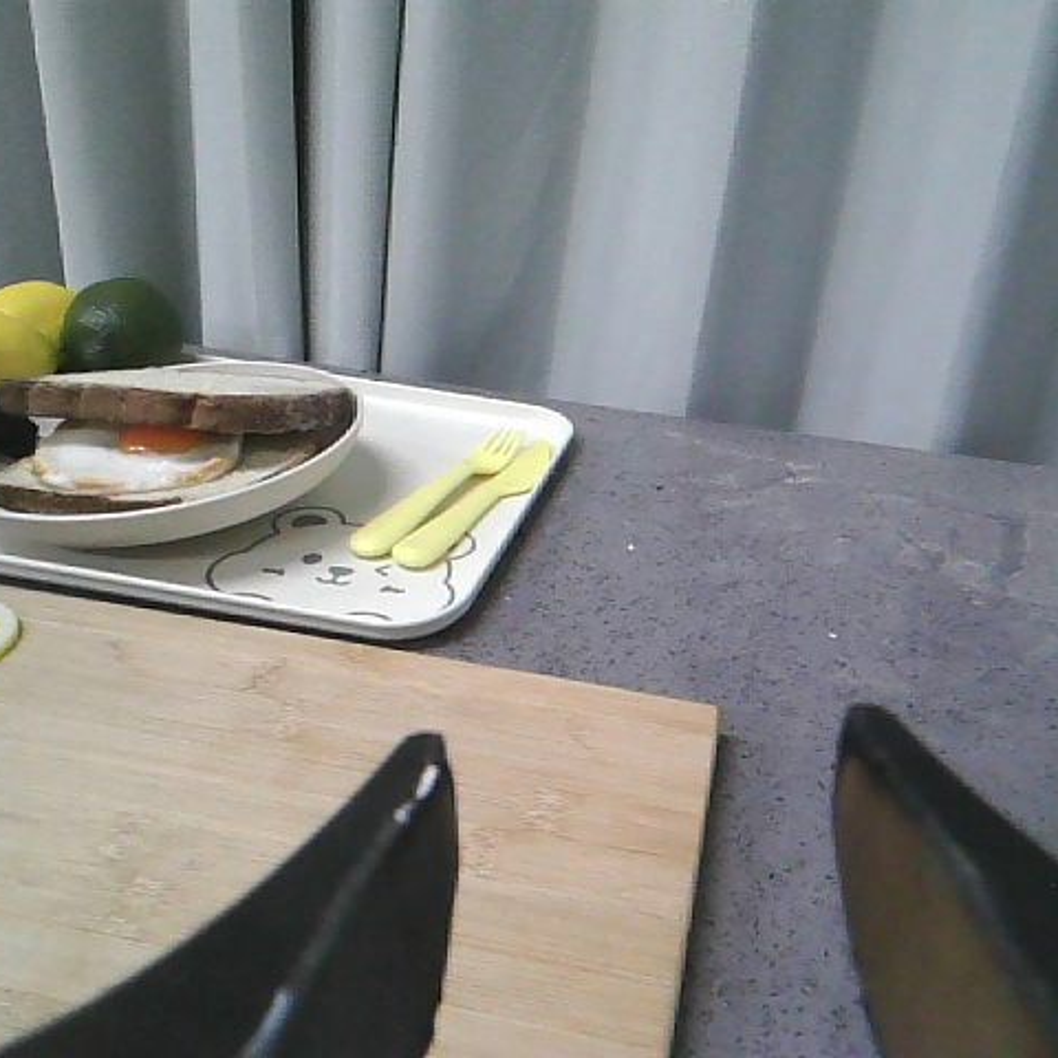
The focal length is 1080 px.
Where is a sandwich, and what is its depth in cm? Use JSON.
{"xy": [142, 439], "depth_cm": 54.4}
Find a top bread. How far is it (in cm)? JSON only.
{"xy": [221, 402], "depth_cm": 53.1}
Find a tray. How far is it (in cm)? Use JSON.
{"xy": [283, 567], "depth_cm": 51.5}
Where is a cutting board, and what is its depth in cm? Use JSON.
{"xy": [142, 759], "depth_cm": 37.2}
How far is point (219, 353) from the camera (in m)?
0.775
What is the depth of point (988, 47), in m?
0.638
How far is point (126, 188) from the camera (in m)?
0.763
